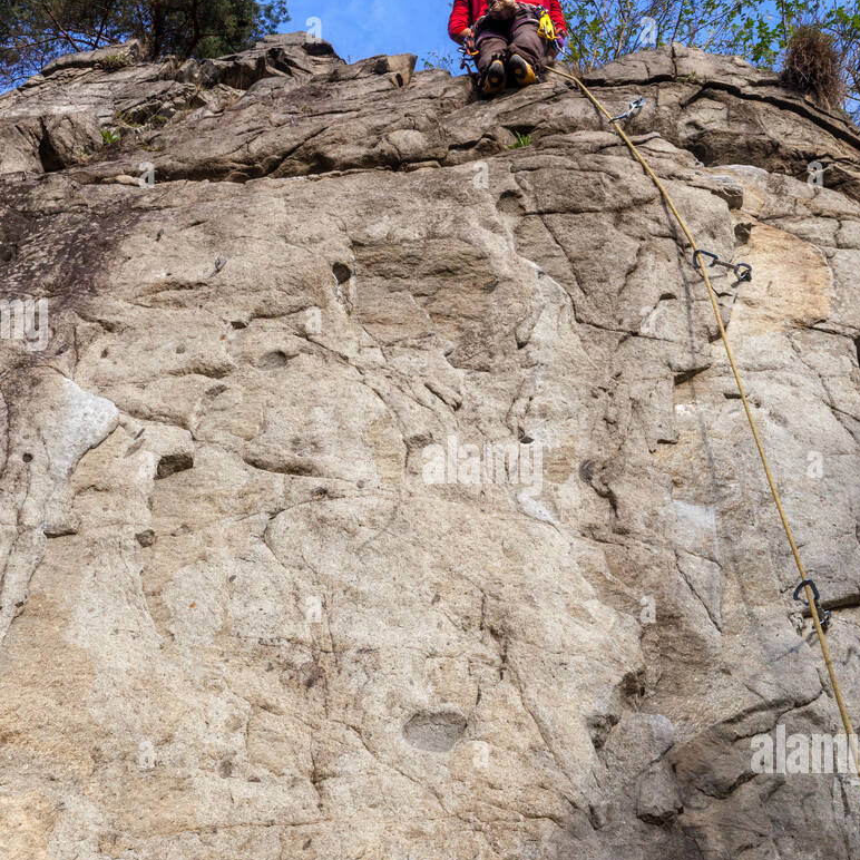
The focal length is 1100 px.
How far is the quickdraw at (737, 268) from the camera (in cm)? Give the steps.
Endpoints: (692, 259), (751, 279)
Physical span ≈ 39.3 cm
Span in pixels = √((751 − 692)² + (279 − 259)²) = 62 px
Depth = focal length × physical span / span in pixels = 1100 × 39.3 / 62 = 697.3 cm
